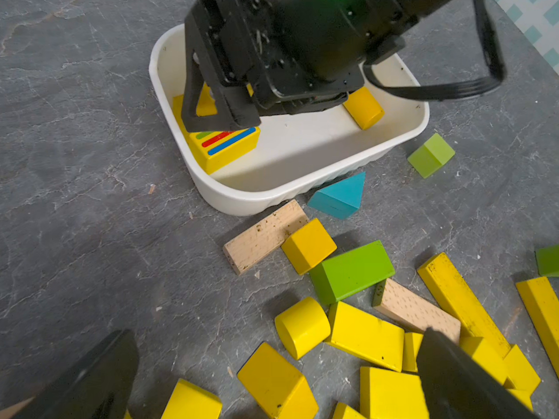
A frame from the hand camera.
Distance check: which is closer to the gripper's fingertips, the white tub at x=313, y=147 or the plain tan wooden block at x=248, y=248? the plain tan wooden block
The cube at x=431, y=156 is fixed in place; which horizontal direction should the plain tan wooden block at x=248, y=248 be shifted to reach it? right
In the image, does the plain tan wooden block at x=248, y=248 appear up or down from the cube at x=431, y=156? down
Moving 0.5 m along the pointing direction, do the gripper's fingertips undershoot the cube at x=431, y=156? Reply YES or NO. NO
